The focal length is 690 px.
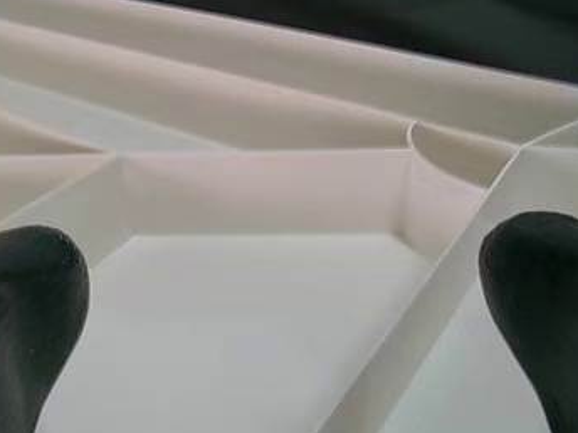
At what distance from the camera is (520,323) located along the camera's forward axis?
9.7 cm

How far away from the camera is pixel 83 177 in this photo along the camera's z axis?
19.4cm

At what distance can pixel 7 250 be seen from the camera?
0.082 m

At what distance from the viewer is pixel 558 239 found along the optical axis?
8.9 cm

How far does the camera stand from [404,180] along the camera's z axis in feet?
0.664

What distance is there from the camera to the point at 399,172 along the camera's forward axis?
0.202 m

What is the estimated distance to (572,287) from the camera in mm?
85

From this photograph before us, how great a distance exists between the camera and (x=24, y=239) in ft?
0.289

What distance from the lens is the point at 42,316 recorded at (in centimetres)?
8.3
